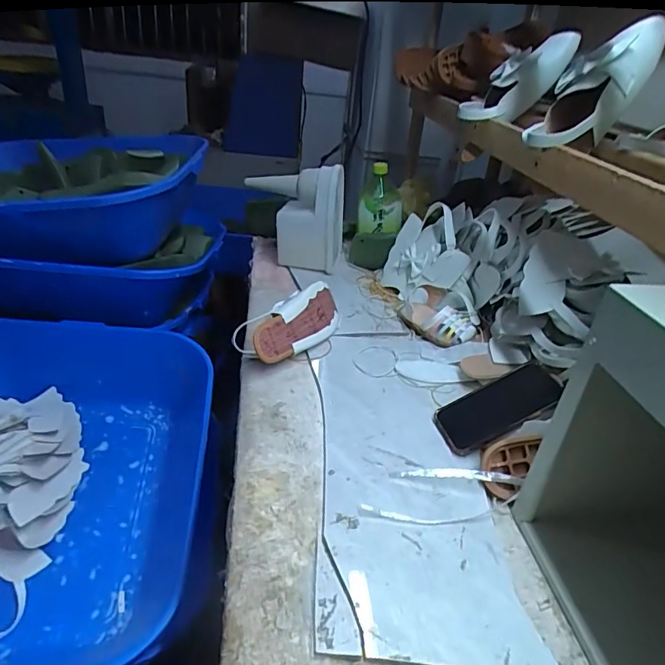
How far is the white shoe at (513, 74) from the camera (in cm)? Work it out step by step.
Opposite edges: (476, 122), (570, 30)
True span across the view ≈ 18.2 cm
Apparent span = √((570 - 476)² + (122 - 30)²) = 132 px
Focal length ≈ 470 px
Depth = focal length · true span / apparent span = 470 · 18.2 / 132 = 64.8 cm
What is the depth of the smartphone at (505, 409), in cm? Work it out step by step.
Opposite edges: (443, 438), (557, 379)
True span across the view ≈ 15.9 cm
Apparent span = √((557 - 443)² + (438 - 379)²) = 128 px
Depth = focal length · true span / apparent span = 470 · 15.9 / 128 = 58.4 cm
